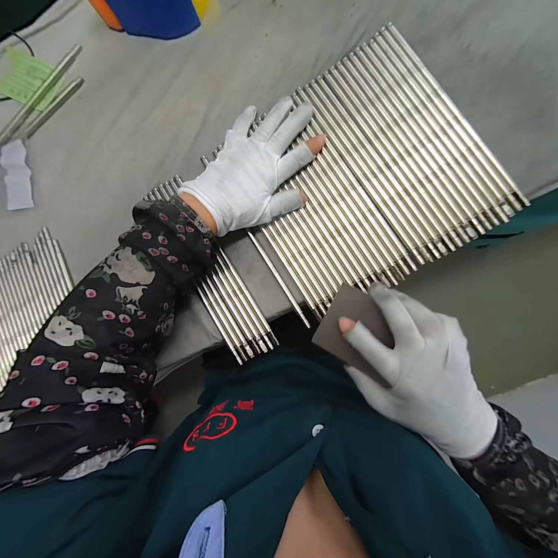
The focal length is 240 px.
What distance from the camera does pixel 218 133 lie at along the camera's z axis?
0.288m

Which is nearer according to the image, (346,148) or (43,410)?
(43,410)

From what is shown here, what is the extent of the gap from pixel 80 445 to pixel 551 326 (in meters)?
1.663

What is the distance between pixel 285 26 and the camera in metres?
0.278

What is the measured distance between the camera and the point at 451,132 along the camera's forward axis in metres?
0.243

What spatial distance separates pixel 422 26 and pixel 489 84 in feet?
0.309

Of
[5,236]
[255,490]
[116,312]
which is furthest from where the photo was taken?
[5,236]

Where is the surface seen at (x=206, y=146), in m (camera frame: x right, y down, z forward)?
(-0.090, -0.163, 0.293)

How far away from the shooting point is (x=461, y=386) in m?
0.195

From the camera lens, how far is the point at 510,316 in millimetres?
1193

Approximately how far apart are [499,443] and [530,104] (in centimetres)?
32.0

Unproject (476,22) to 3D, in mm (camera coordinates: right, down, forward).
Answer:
(205, -266, 246)

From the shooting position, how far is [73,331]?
17.4 centimetres

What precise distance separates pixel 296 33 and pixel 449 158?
8.84 inches

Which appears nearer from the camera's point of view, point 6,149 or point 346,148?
point 346,148

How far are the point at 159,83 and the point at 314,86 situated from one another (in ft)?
0.659

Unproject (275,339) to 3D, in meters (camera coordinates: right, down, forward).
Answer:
(-0.004, 0.068, 0.268)

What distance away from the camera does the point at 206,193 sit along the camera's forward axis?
0.755 ft

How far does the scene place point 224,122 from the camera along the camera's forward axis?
28.6 centimetres

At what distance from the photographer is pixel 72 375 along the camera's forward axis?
0.550 ft

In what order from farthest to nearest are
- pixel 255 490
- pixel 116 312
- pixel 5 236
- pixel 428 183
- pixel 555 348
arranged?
pixel 555 348 → pixel 5 236 → pixel 428 183 → pixel 116 312 → pixel 255 490

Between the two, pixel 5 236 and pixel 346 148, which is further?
pixel 5 236

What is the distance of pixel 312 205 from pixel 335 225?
3.4 centimetres
